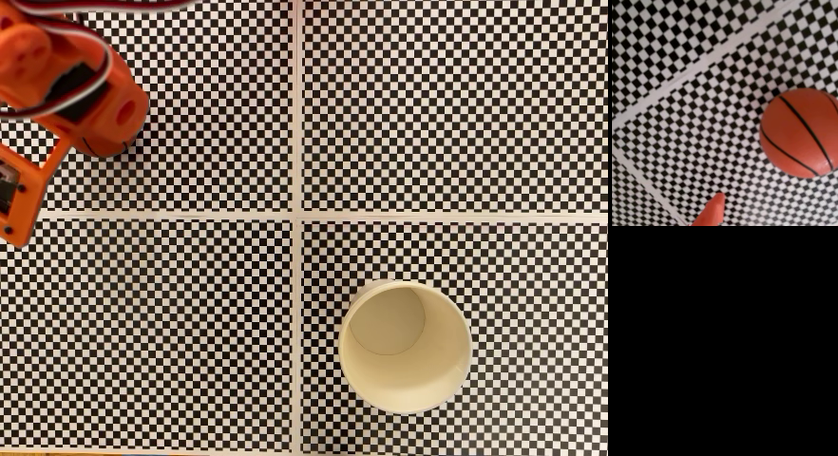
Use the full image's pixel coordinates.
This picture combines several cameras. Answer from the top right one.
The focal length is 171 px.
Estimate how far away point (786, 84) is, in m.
0.134
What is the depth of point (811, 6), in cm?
11.5
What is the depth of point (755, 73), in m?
0.130
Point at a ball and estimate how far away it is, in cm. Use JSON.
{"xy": [806, 133], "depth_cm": 9.8}
